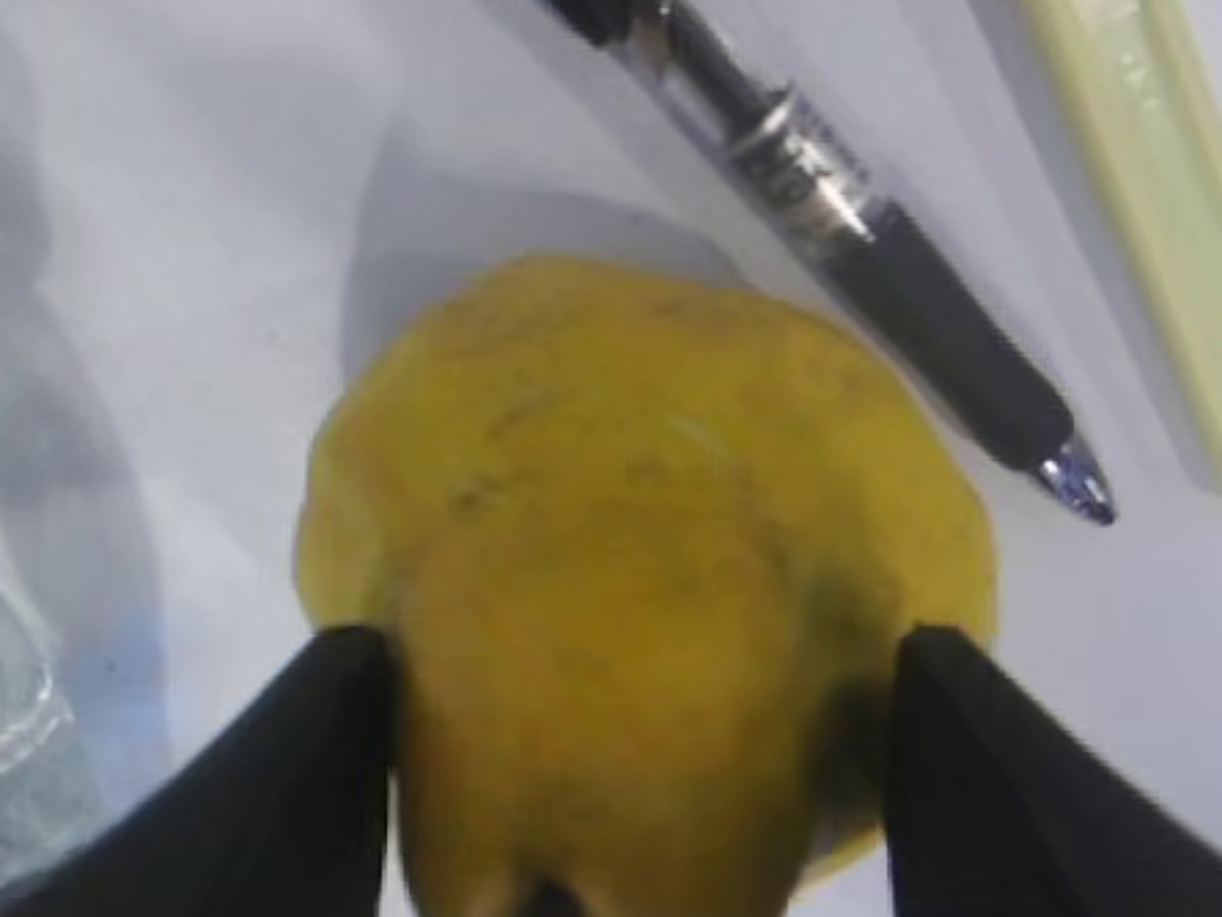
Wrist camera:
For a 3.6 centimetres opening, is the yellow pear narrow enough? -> no
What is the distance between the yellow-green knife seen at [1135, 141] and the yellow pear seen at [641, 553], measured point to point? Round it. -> ~8 centimetres
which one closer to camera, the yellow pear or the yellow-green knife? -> the yellow pear
